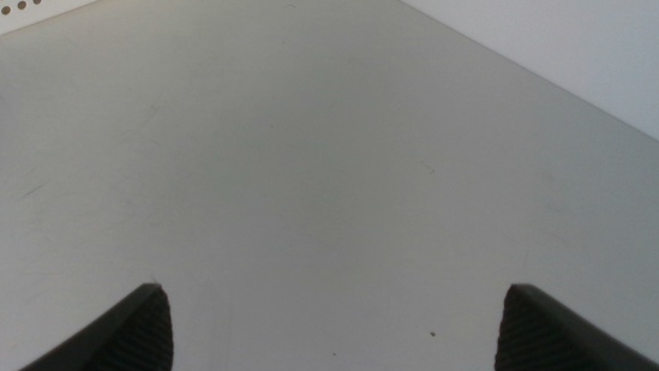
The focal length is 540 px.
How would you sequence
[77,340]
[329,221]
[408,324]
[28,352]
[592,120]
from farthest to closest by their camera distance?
[592,120] → [329,221] → [408,324] → [28,352] → [77,340]

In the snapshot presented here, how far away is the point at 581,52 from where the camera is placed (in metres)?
0.576

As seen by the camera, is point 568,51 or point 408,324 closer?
point 408,324

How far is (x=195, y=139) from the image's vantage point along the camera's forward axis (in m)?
0.455

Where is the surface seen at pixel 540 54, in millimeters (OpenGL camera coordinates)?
(231, 143, -603)

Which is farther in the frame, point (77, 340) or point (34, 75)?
point (34, 75)

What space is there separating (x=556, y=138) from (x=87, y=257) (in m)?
0.421

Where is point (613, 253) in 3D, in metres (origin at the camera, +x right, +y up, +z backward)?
(0.224, -0.054, -0.441)

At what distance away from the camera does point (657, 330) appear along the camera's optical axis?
399 millimetres

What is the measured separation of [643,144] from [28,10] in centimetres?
60.9

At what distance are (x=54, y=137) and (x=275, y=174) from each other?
0.181 meters

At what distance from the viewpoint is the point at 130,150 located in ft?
1.432

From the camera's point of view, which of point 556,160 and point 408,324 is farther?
point 556,160

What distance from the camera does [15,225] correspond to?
374 millimetres

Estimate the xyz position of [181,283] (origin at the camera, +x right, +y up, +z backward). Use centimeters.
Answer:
(-10.0, -6.7, -36.6)

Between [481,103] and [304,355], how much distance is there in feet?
1.033

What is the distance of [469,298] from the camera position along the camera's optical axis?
395 millimetres

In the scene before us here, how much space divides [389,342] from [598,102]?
1.240ft

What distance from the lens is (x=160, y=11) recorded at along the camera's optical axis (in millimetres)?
569

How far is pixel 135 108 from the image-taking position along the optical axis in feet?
1.539

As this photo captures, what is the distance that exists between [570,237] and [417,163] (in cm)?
13.5

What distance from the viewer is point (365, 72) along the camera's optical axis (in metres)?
0.545

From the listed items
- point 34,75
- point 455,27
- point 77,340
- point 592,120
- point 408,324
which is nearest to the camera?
point 77,340
